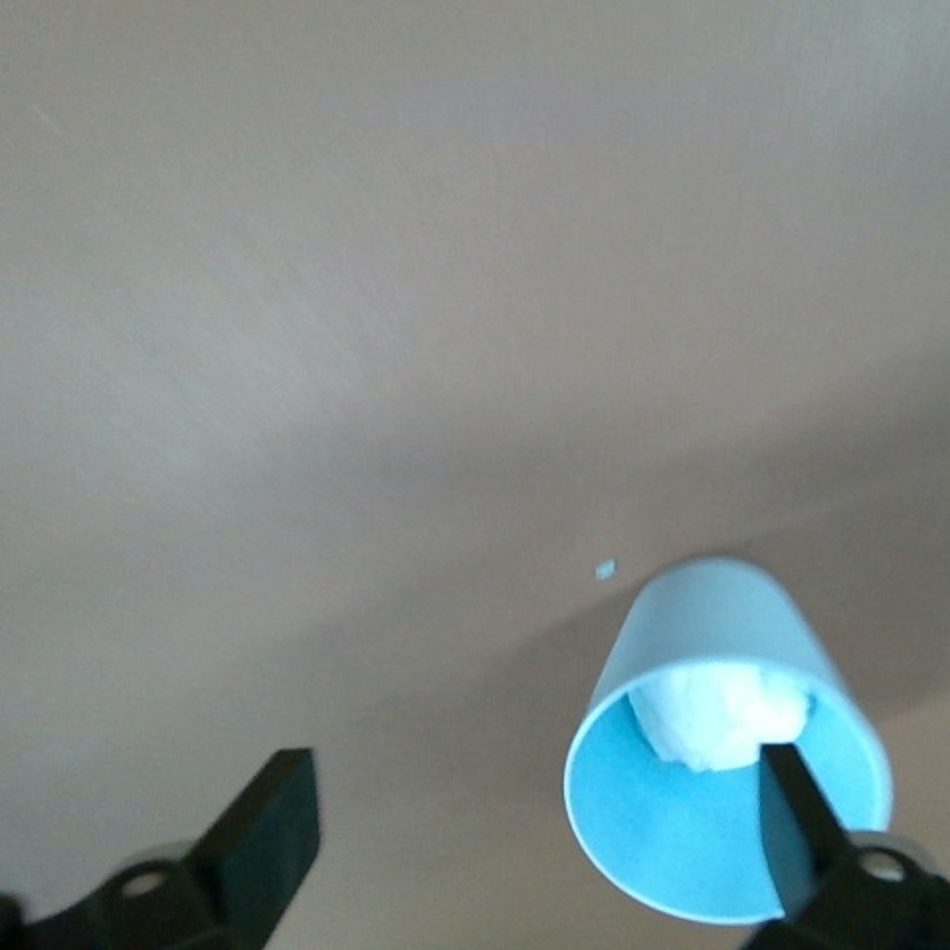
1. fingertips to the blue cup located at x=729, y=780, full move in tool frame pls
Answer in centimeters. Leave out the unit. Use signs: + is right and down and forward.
[5.1, 3.5, 5.5]
